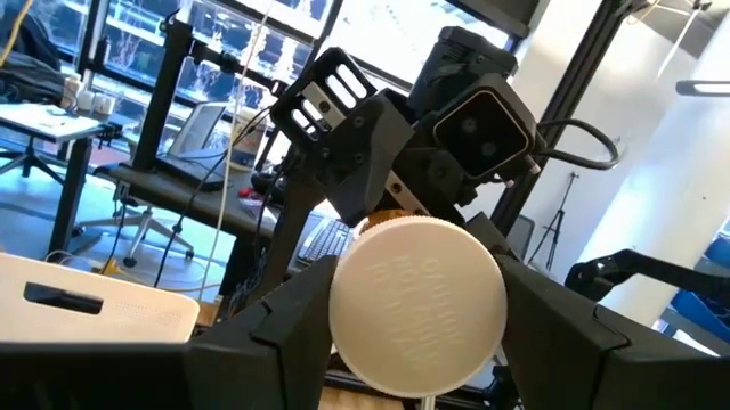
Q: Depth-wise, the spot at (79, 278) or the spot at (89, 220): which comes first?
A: The spot at (79, 278)
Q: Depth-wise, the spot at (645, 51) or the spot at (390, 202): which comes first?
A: The spot at (390, 202)
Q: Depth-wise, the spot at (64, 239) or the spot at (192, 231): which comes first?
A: The spot at (64, 239)
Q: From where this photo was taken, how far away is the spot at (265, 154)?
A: Approximately 1.28 metres
